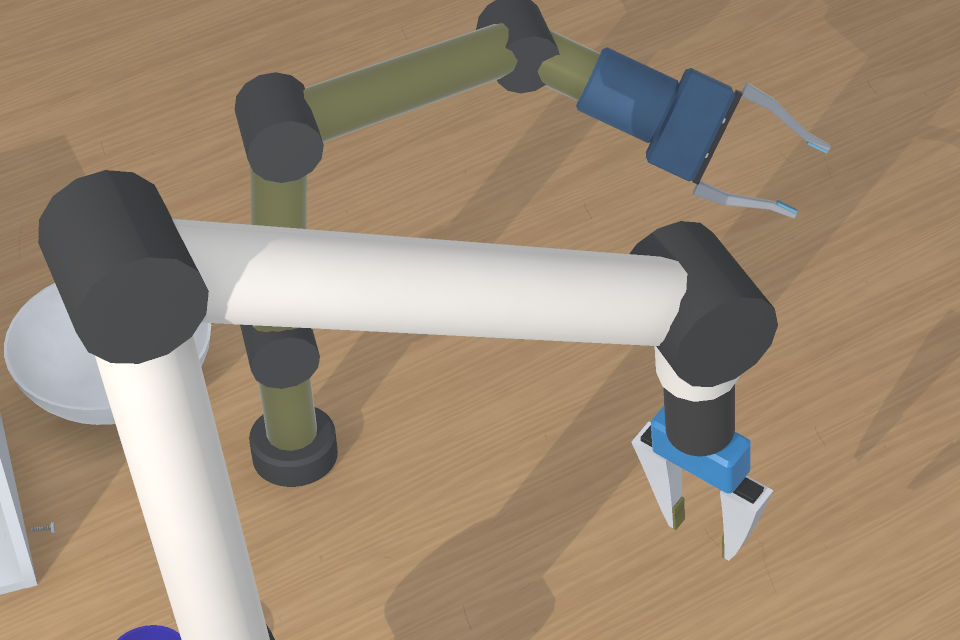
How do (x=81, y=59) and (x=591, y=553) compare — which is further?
(x=81, y=59)

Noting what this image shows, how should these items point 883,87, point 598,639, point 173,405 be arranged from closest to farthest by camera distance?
point 173,405
point 598,639
point 883,87

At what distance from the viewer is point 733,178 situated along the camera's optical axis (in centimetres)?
208.7

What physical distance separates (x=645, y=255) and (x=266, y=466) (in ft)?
2.033

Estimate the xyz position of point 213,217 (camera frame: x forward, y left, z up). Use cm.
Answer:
(206.4, 28.2, 10.9)

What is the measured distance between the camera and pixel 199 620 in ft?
4.208

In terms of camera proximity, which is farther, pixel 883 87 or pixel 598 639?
pixel 883 87

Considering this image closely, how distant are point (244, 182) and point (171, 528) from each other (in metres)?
0.934

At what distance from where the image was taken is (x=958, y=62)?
7.299 feet

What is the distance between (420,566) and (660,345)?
0.526 meters

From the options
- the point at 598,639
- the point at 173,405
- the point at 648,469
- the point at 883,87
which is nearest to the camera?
the point at 173,405

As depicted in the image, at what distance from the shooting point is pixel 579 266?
1210mm

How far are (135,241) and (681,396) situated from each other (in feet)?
1.404

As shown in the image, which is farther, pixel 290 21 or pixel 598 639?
pixel 290 21

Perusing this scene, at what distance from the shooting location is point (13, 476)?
179.0cm

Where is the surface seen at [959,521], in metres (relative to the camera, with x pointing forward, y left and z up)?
(1.736, -0.428, -0.180)

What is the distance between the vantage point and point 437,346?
1.914m

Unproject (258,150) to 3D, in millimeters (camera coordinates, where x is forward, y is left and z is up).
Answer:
(1519, 173, 132)

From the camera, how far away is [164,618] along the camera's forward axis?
5.518ft

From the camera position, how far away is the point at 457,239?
2.028 metres

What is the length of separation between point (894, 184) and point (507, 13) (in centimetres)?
56.4

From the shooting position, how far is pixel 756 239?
201.5 cm

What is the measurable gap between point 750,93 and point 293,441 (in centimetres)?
51.4
